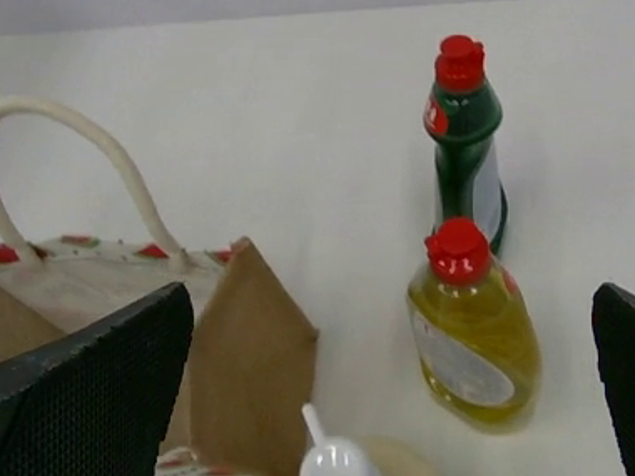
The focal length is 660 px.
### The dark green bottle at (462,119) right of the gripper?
Yes.

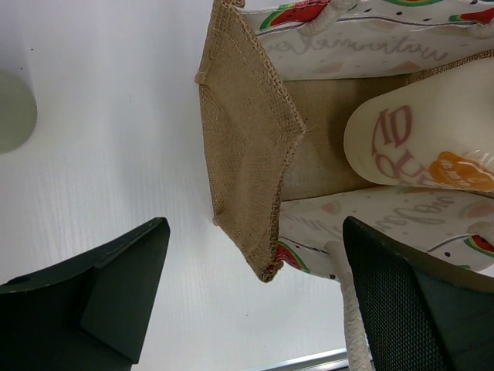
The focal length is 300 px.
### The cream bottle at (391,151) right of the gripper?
Yes.

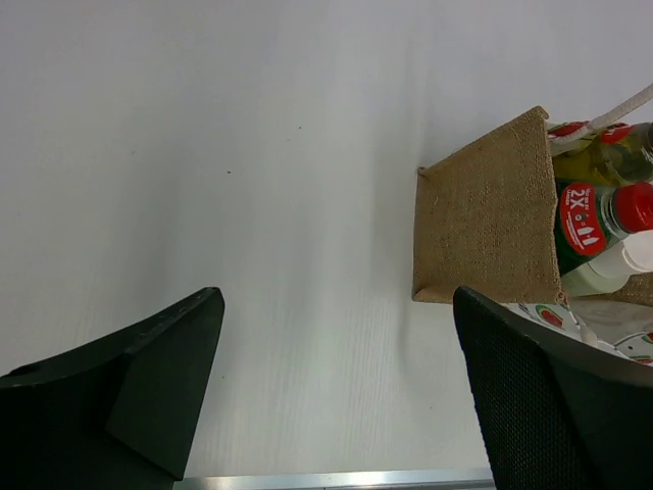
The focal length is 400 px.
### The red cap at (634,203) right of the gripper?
Yes.

